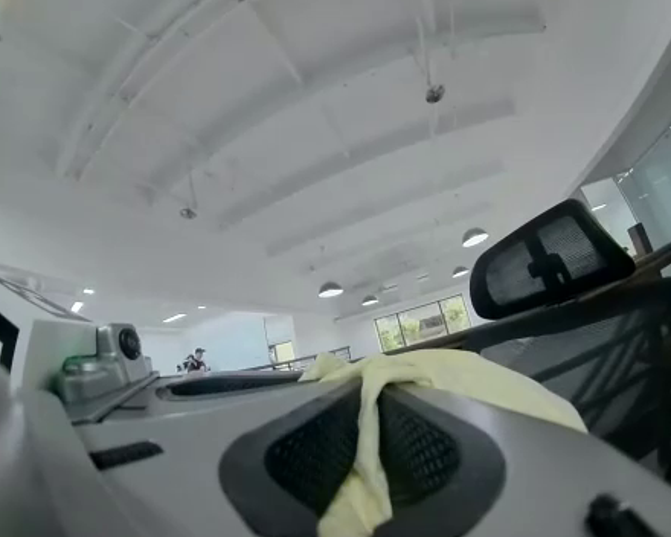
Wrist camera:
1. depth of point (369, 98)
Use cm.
Approximately 245.1 cm.
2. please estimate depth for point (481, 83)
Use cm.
Approximately 217.0 cm.
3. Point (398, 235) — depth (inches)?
Approximately 219.9 in.
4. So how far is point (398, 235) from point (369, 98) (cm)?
Approximately 360.6 cm.
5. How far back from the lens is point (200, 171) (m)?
Approximately 2.980 m.
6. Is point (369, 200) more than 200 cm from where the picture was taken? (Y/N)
Y.
